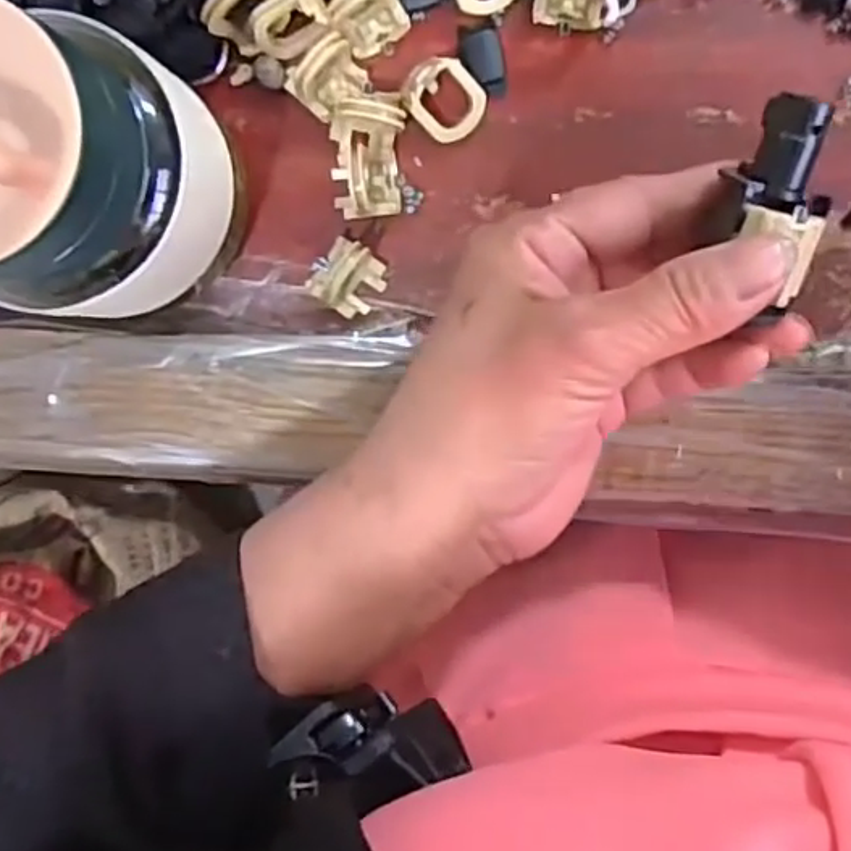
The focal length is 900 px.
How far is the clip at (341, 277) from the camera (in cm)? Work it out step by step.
Endpoints: (369, 248), (327, 307)
Physical span: about 2.4 cm
Span in pixels = sqrt((369 - 327)^2 + (307 - 248)^2) = 72 px
Distance = focal length * physical span / span in pixels = 900 * 2.4 / 72 = 30.0 cm
